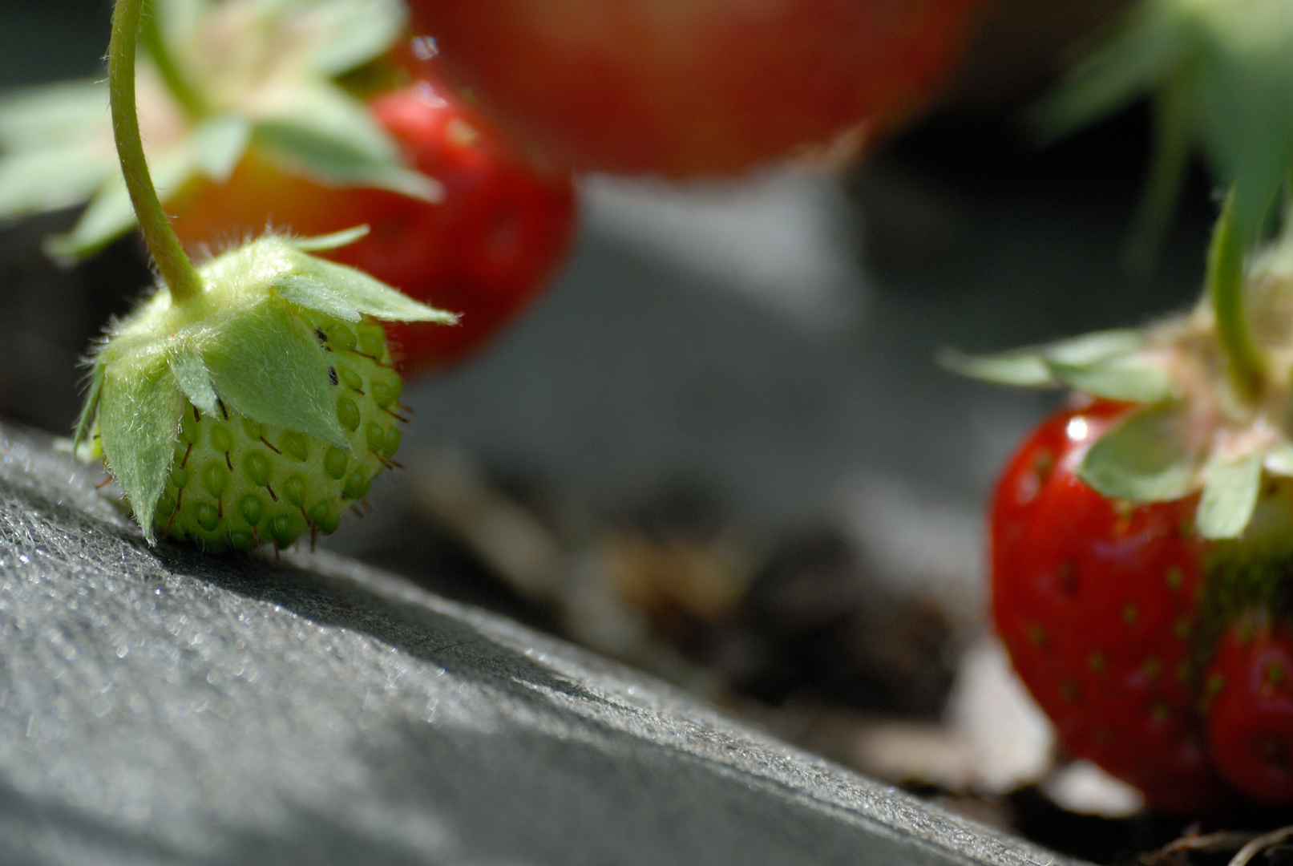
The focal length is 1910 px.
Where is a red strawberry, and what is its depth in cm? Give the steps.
Position in the image: (1101, 610)
Opposite edges: (1039, 428), (1166, 808)
Span in pixels = √((1166 - 1039)² + (808 - 428)²) = 401 px
Actual span ≈ 2.6 cm
Distance from the camera = focal length · actual span / span in pixels = 1910 · 2.6 / 401 = 12.4 cm
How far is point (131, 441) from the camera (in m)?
0.10
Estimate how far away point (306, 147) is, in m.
0.14
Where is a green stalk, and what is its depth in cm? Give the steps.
Position in the image: (1232, 306)
Opposite edges: (1232, 188), (1248, 399)
Span in pixels = √((1248 - 1232)² + (399 - 188)²) = 212 px
Actual span ≈ 1.4 cm
Distance from the camera = focal length · actual span / span in pixels = 1910 · 1.4 / 212 = 12.6 cm
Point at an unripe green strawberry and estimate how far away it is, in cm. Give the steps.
Position in the image: (252, 398)
Opposite edges: (126, 491), (392, 289)
Span in pixels = √((392 - 126)² + (491 - 289)²) = 334 px
Actual span ≈ 1.8 cm
Distance from the camera = focal length · actual span / span in pixels = 1910 · 1.8 / 334 = 10.3 cm
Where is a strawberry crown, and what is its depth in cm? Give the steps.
Position in the image: (229, 356)
Opposite edges: (74, 446), (366, 276)
Span in pixels = √((366 - 74)² + (446 - 276)²) = 338 px
Actual span ≈ 1.8 cm
Distance from the camera = focal length · actual span / span in pixels = 1910 · 1.8 / 338 = 10.2 cm
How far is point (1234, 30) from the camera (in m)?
0.14
